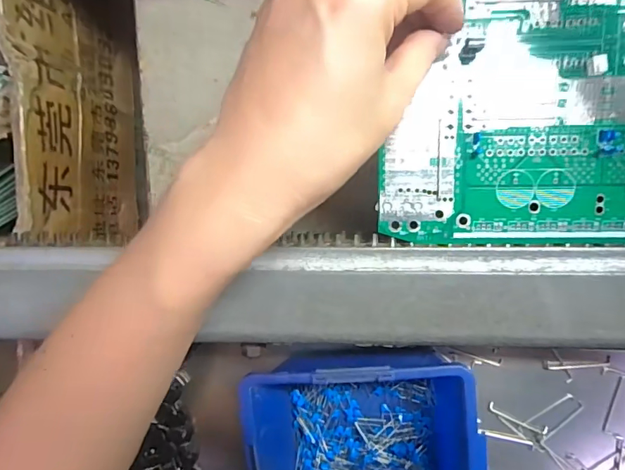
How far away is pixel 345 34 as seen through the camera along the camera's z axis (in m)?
0.152

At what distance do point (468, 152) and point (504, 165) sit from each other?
1.9 centimetres

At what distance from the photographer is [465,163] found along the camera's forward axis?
228 millimetres

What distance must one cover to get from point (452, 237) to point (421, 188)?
1.15 inches

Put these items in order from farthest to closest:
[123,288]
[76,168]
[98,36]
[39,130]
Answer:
[98,36], [76,168], [39,130], [123,288]

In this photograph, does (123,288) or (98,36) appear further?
(98,36)

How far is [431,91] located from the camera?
228 mm

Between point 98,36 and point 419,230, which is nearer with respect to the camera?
point 419,230

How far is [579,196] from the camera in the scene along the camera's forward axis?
0.725ft

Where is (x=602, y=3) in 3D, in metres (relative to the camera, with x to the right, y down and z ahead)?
(0.135, -0.106, 0.215)

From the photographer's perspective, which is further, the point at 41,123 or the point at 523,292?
the point at 41,123

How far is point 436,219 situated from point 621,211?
0.291 feet

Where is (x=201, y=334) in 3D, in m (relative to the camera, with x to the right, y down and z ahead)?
(-0.054, 0.050, 0.231)

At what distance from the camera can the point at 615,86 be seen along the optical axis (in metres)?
0.216

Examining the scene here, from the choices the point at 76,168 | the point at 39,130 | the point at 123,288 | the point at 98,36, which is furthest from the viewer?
the point at 98,36

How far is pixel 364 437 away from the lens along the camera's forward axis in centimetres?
28.4

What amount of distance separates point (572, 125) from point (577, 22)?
4.6 centimetres

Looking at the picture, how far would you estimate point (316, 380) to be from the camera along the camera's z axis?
227 millimetres

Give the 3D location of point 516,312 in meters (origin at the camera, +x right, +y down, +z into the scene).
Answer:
(0.099, 0.038, 0.217)

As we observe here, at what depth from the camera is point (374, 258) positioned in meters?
0.230

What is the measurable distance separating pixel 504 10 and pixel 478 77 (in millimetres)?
32

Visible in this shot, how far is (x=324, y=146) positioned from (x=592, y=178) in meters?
0.143

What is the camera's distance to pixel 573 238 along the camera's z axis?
0.731 feet
